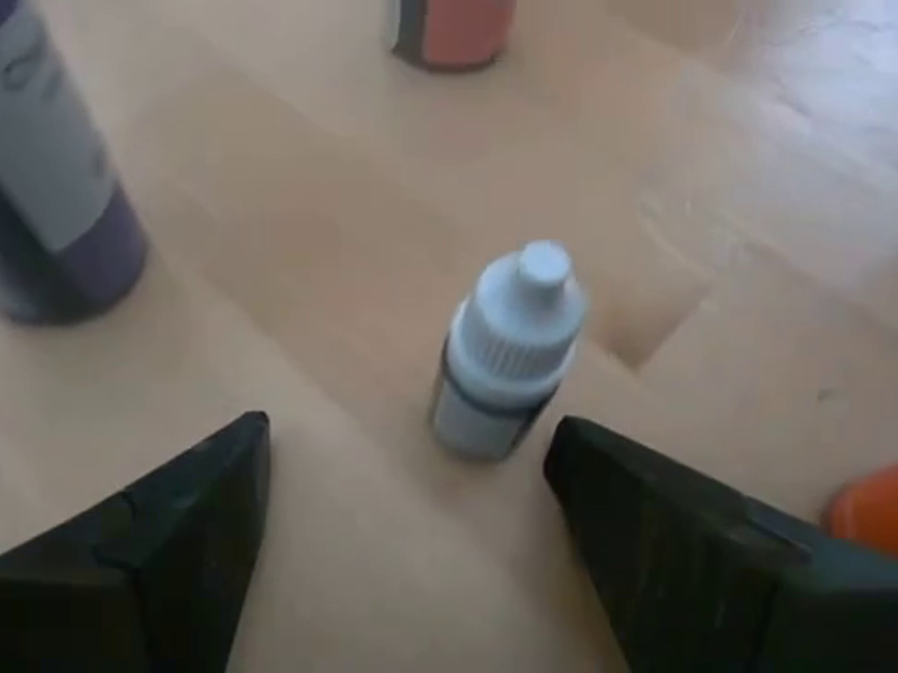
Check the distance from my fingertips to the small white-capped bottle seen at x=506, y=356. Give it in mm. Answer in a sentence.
Distance from the claw tips to the small white-capped bottle seen at x=506, y=356 is estimated at 45 millimetres.

